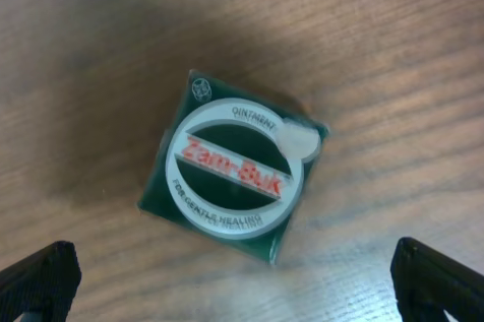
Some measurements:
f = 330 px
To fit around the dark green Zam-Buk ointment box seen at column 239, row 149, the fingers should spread 6.1 cm.
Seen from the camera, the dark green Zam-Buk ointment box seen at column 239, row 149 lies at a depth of 13.7 cm.
